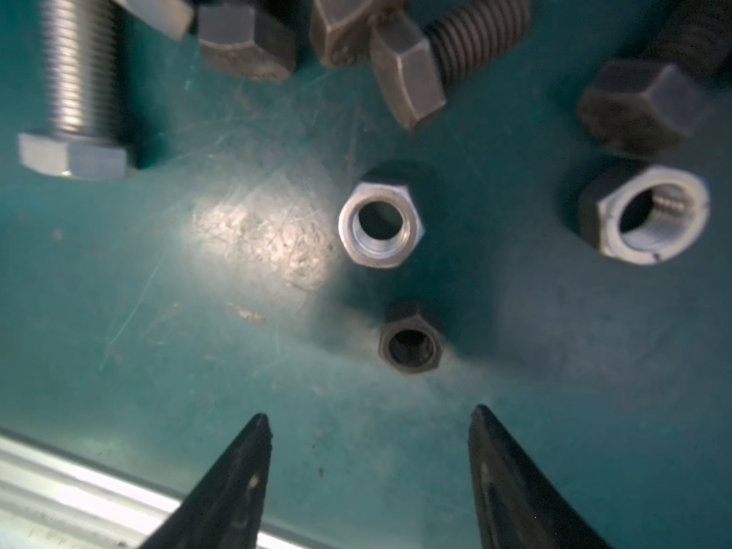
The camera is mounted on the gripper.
What is the distance between the silver nut at 381,223 and the black nut at 411,344, measured point to point? Answer in a sentence. The 3D distance between the silver nut at 381,223 and the black nut at 411,344 comes to 4.0 centimetres.
If I'm looking through this camera, how far away is the black nut at 411,344? Answer in a sentence. The distance from the camera to the black nut at 411,344 is 10.6 centimetres.
Can you tell how far the surface at 466,47 is from the camera? Answer in a sentence. Looking through the camera, the surface at 466,47 is about 6.7 centimetres away.
